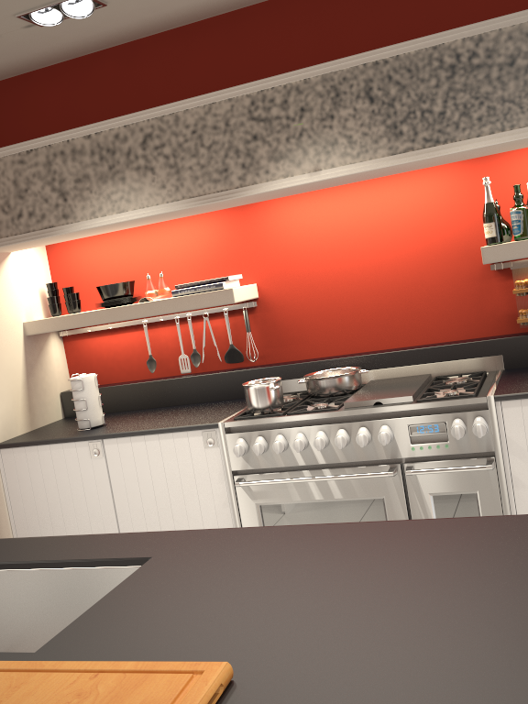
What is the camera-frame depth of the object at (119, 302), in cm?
484.8
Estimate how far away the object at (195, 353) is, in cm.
483.8
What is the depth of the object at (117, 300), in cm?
484.7
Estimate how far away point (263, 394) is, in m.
4.008
